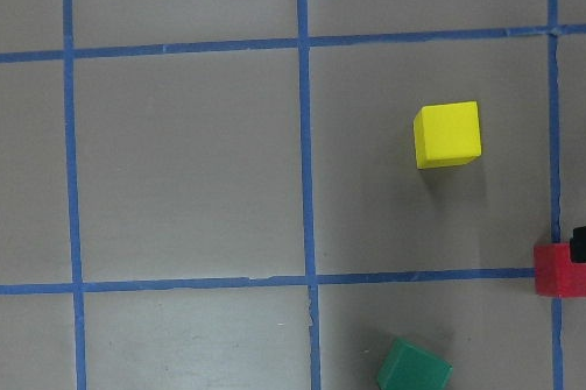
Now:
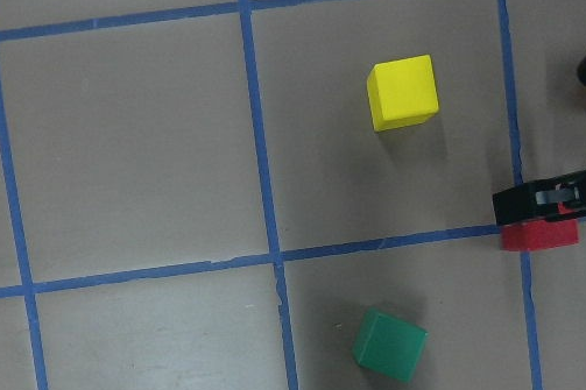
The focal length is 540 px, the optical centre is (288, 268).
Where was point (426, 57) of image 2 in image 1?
[473, 104]
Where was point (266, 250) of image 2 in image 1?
[302, 272]
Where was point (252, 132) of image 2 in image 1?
[300, 159]
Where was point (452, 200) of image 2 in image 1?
[488, 241]
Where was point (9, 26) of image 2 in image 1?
[87, 45]
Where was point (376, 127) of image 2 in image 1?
[419, 165]
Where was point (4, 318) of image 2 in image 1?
[53, 312]
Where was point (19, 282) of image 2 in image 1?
[70, 280]
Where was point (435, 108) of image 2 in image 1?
[477, 152]
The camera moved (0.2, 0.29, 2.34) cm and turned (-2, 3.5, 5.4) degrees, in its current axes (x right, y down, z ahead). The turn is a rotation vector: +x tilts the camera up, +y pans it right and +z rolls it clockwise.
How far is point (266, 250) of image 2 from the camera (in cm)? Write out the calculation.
Match in image 1: (302, 272)
Lens distortion: small
Without the rotation = (302, 272) rotated by (2, -3.5, -5.4) degrees = (268, 253)
Shift in y = 253 − 250 = 3 px, too small to triangulate
Estimated depth ≈ 52.6 cm
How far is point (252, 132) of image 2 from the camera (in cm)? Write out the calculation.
Match in image 1: (300, 159)
Lens distortion: small
Without the rotation = (300, 159) rotated by (2, -3.5, -5.4) degrees = (256, 140)
Shift in y = 140 − 132 = 8 px, too small to triangulate
Estimated depth ≈ 51.9 cm
